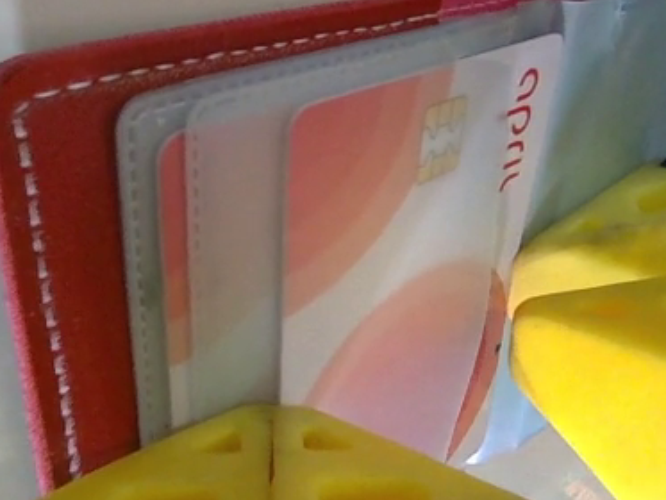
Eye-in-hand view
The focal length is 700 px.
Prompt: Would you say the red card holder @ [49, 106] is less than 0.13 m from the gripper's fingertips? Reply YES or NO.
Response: YES

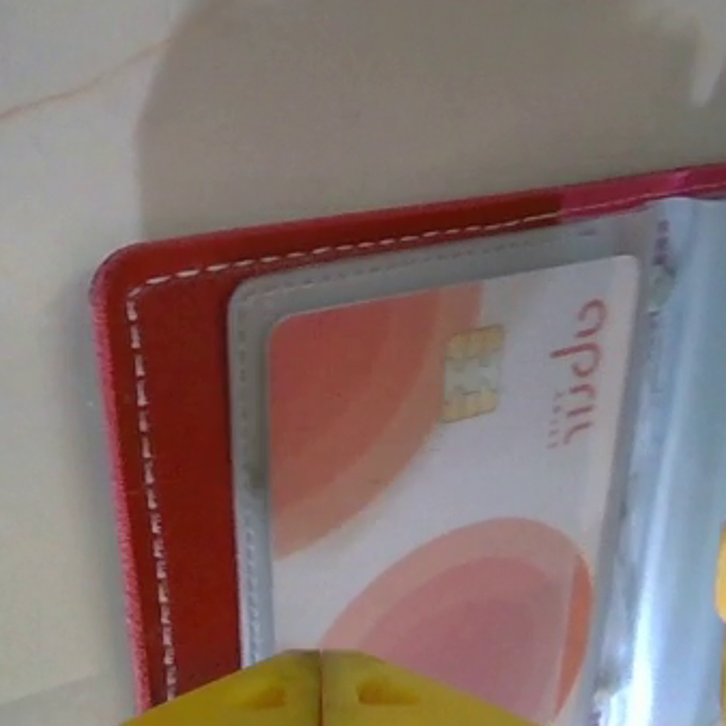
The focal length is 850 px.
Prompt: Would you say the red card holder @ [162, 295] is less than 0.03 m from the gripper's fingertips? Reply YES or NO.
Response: NO

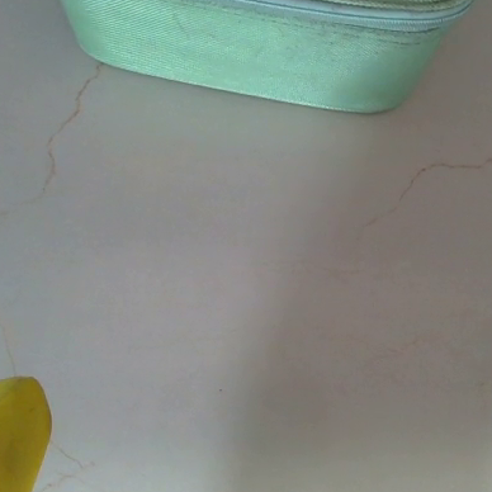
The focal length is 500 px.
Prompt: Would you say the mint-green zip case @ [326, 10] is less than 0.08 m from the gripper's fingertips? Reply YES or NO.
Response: NO

